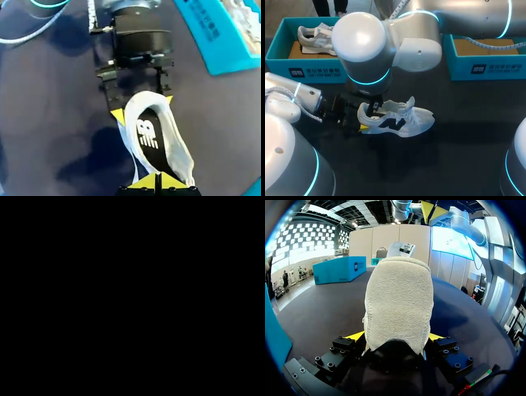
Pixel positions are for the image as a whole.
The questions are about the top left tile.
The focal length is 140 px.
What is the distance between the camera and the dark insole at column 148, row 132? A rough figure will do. around 252 mm
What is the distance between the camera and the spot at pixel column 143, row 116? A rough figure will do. around 255 mm
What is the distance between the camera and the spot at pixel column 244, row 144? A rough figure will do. around 318 mm
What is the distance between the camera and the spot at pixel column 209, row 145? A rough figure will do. around 302 mm
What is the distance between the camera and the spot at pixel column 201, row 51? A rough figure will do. around 350 mm
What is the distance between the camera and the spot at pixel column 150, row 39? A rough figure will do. around 155 mm
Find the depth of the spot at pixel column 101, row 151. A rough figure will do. around 270 mm
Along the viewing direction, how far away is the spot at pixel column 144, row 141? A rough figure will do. around 248 mm
